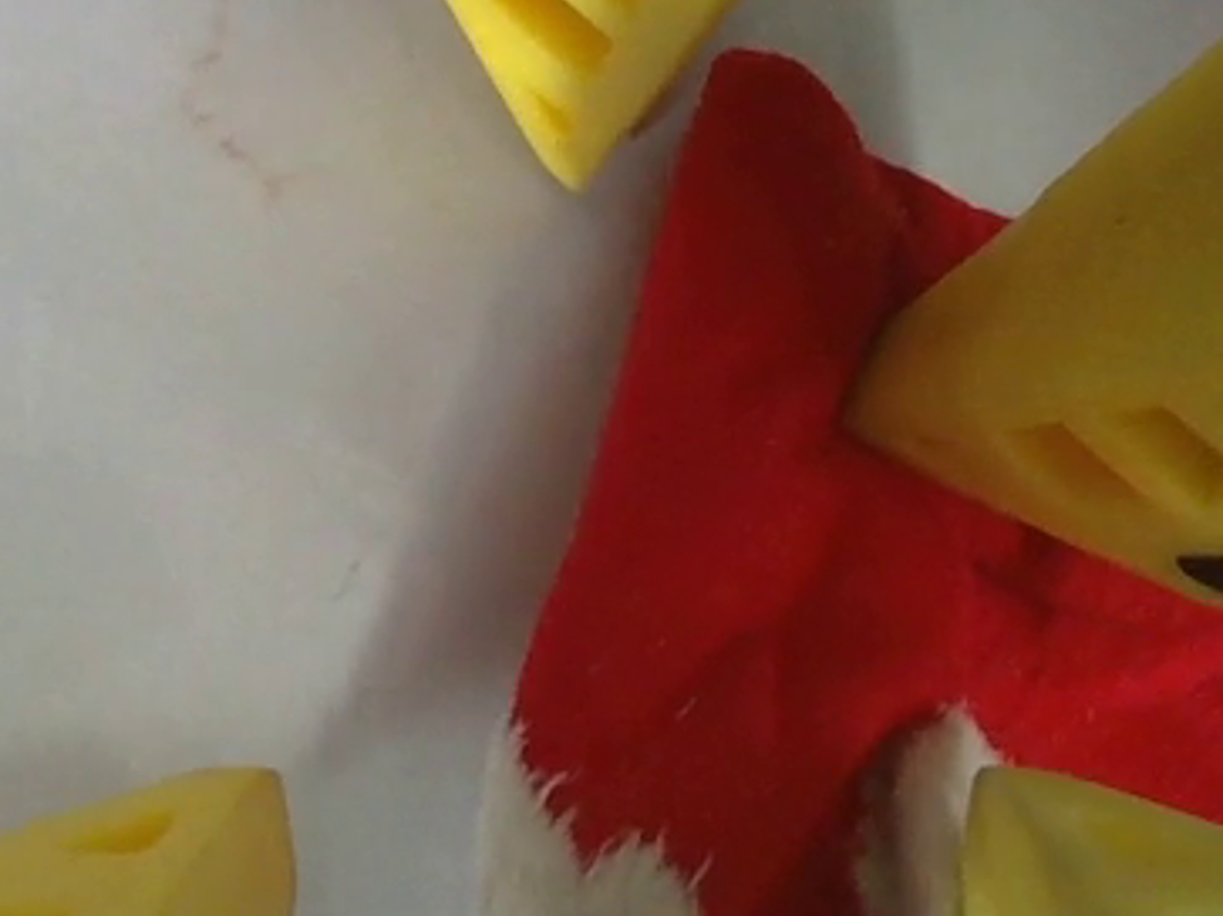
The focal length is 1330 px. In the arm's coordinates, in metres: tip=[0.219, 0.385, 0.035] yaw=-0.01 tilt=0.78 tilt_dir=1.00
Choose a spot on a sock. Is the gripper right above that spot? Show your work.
Sock: at (786, 533)
Where the gripper would land: (597, 825)
Gap right in the image: about 0.019 m
Gap up in the image: about 0.022 m
Image right, in the arm's axes = (cos(yaw), sin(yaw)) = (cos(-0.01), sin(-0.01)) = (1.000, -0.010)
Image up, in the arm's axes = (-sin(yaw), cos(yaw)) = (0.010, 1.000)
Move = gap right * image right + gap up * image up = 0.019 * (1.000, -0.010) + 0.022 * (0.010, 1.000) = (0.019, 0.022) m
New position = tip + move = (0.219, 0.385) + (0.019, 0.022) = (0.238, 0.407) m
Length of the move = sqrt(0.019^2 + 0.022^2) = 0.029 m
Lined up (within 0.02 m)? 0.029 >= 0.02, so no
